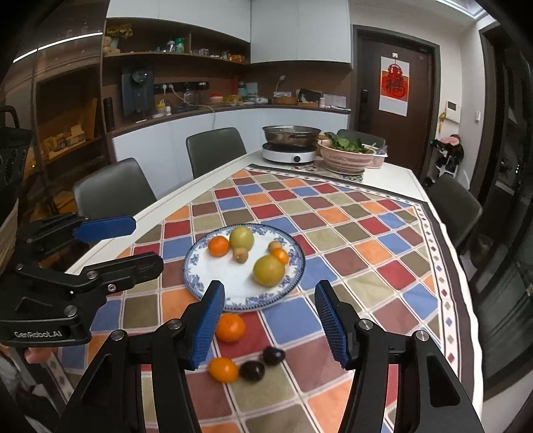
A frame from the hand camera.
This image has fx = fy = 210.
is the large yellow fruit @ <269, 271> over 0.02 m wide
Yep
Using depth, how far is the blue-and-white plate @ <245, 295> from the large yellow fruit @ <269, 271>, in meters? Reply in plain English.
The estimated distance from the large yellow fruit @ <269, 271> to the blue-and-white plate @ <245, 295> is 0.054 m.
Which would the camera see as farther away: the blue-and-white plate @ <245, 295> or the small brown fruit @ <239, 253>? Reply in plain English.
Between the blue-and-white plate @ <245, 295> and the small brown fruit @ <239, 253>, the more distant from the lens is the small brown fruit.
